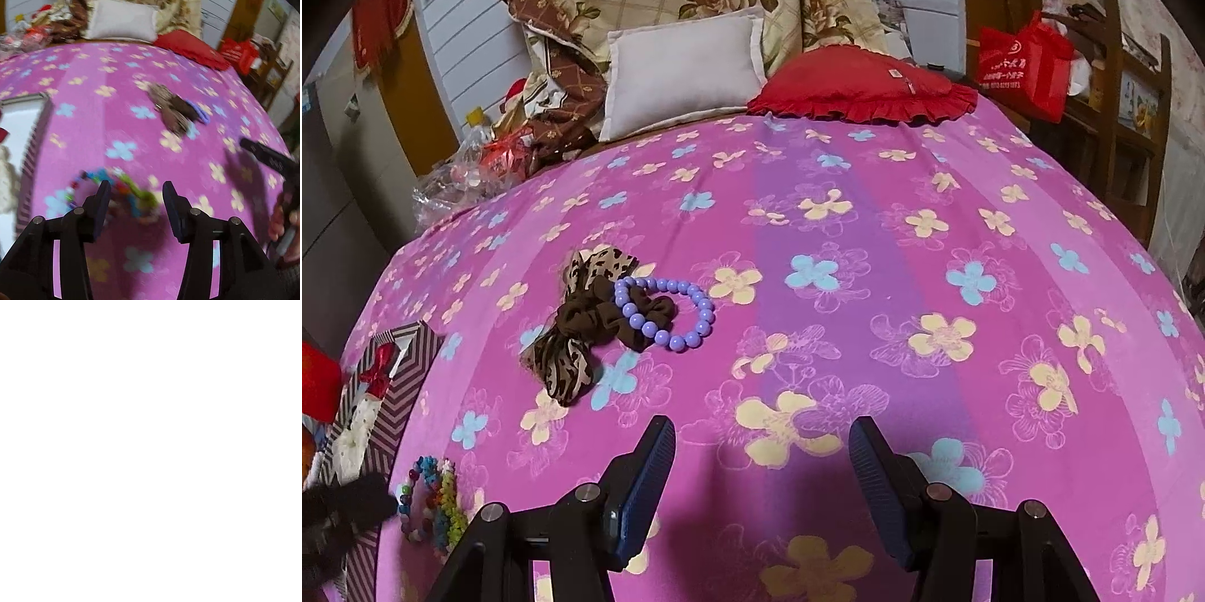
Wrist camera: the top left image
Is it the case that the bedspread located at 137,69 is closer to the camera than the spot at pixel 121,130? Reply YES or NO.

NO.

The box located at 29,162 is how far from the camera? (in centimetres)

About 13.4 centimetres.

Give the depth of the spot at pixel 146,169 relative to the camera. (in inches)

About 7.9 inches.

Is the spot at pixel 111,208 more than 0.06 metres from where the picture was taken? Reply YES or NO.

YES.

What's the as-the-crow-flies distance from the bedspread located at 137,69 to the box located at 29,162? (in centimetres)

About 35.0 centimetres.

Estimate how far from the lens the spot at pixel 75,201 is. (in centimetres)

About 15.0 centimetres.

